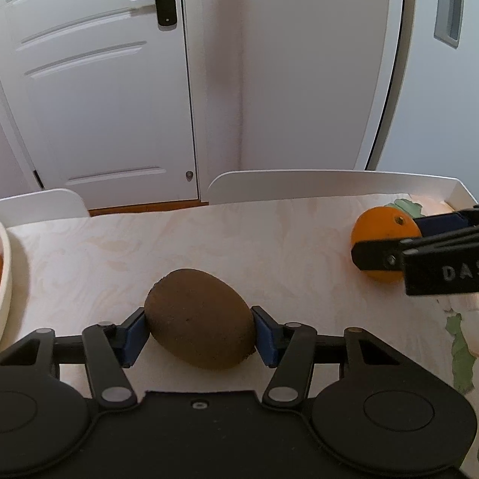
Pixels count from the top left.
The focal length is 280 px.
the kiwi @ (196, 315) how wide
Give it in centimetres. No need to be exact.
6 cm
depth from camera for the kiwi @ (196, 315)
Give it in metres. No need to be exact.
0.13 m
